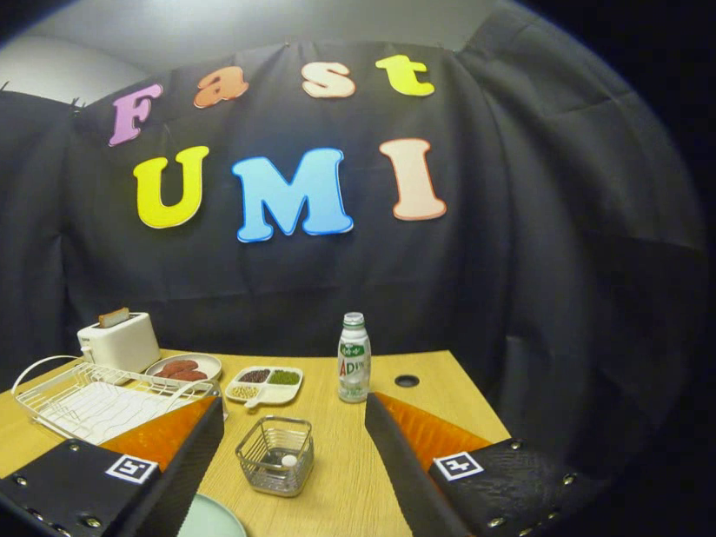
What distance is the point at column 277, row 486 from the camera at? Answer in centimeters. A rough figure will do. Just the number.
23

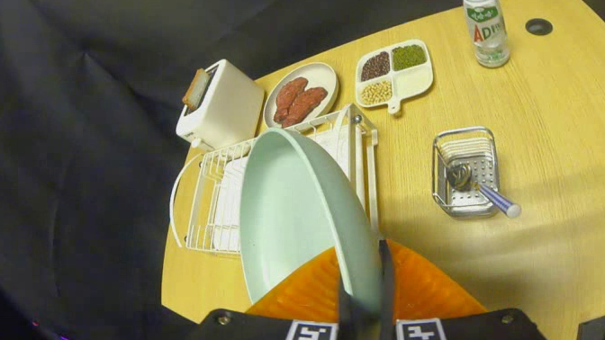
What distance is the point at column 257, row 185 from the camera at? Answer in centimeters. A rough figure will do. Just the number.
26

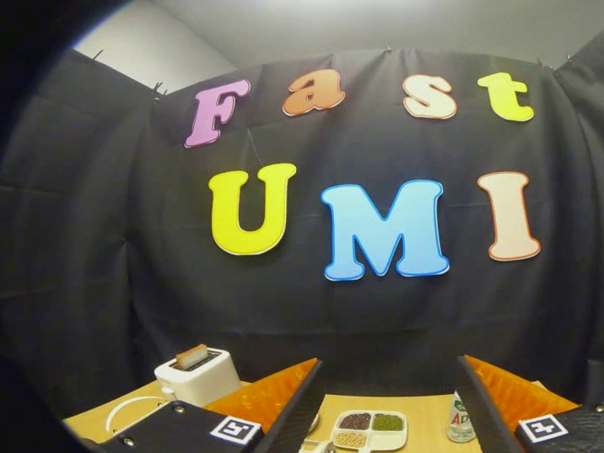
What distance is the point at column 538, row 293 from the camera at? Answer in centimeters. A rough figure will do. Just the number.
54

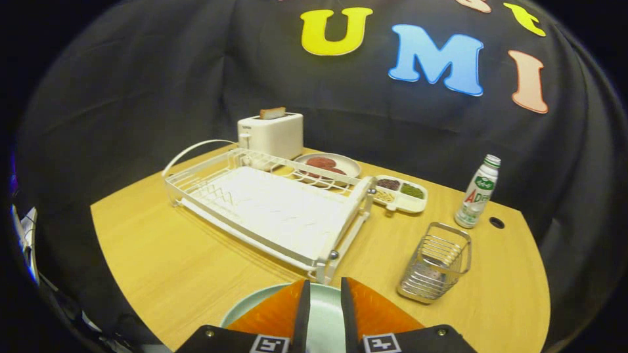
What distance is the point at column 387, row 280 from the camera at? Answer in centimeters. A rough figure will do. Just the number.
27

